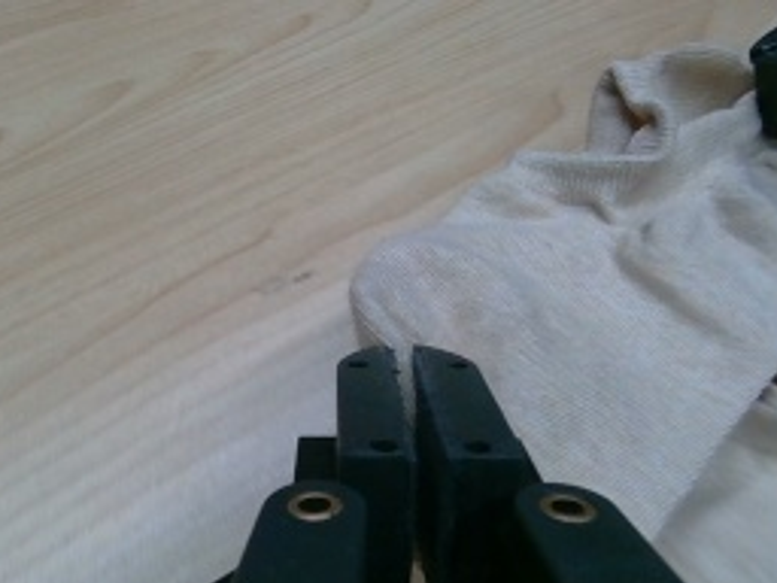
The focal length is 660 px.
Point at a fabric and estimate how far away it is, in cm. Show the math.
Position in the image: (617, 271)
Edges: (511, 164), (771, 368)
Size in pixels = √((771 - 511)² + (368 - 164)²) = 330 px
True size ≈ 8.0 cm
Depth = focal length · true size / size in pixels = 660 · 8.0 / 330 = 16.0 cm
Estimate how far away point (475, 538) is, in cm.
7.8
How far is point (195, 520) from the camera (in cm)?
15.5
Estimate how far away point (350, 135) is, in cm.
23.4
